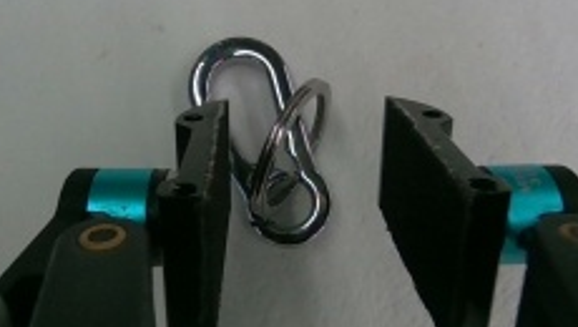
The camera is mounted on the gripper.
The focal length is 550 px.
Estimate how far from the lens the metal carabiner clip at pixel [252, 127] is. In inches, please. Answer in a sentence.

Relative to the camera, the metal carabiner clip at pixel [252, 127] sits at a depth of 5.0 in.

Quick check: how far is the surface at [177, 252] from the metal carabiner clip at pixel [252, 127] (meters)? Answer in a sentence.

The distance of the surface at [177, 252] from the metal carabiner clip at pixel [252, 127] is about 0.058 m.

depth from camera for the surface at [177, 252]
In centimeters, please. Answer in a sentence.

The surface at [177, 252] is at a depth of 7.2 cm.

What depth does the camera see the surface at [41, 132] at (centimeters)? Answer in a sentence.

Relative to the camera, the surface at [41, 132] sits at a depth of 12.1 cm.

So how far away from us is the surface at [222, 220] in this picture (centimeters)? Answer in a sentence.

The estimated depth of the surface at [222, 220] from the camera is 8.8 cm.

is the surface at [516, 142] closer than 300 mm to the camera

yep

